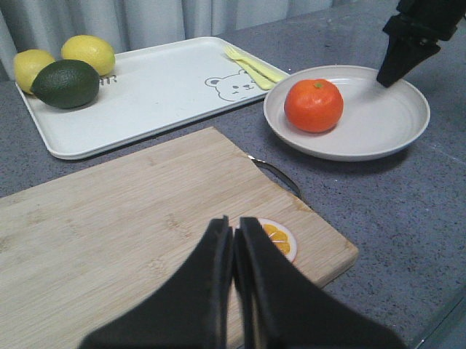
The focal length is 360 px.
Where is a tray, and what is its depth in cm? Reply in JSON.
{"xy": [162, 87], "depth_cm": 57.5}
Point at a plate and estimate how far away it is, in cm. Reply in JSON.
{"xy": [382, 120], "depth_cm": 46.6}
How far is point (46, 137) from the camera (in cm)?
44.9
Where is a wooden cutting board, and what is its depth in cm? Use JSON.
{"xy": [92, 238], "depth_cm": 31.3}
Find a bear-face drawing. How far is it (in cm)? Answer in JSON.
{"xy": [234, 87], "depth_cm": 57.8}
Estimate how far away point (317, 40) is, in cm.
77.2
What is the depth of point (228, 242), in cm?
11.2
